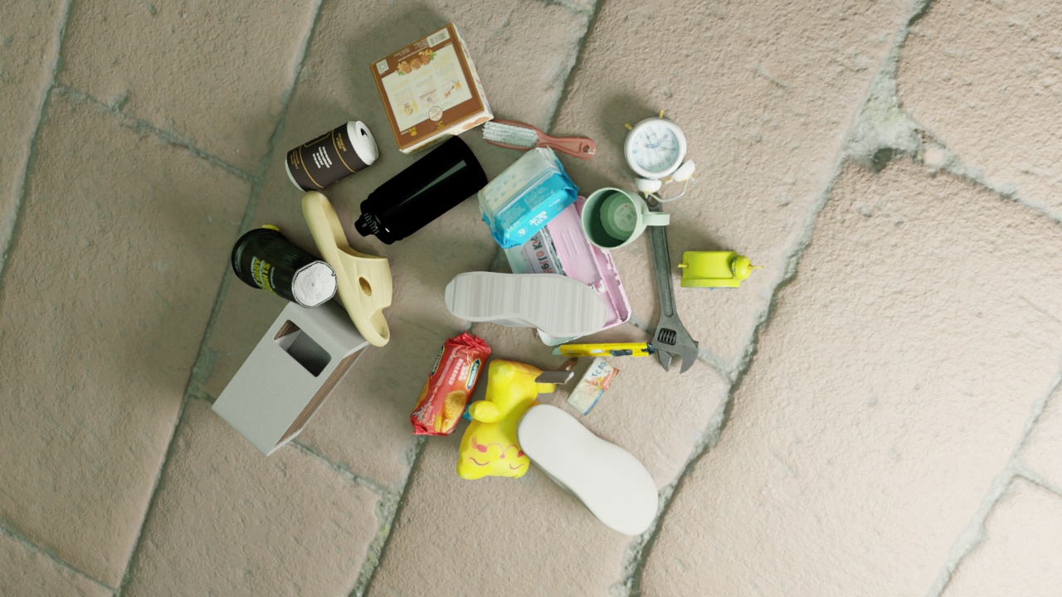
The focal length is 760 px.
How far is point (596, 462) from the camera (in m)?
1.125
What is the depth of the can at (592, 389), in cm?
113.7
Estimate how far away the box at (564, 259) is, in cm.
114.4
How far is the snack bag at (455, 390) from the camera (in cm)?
117.8
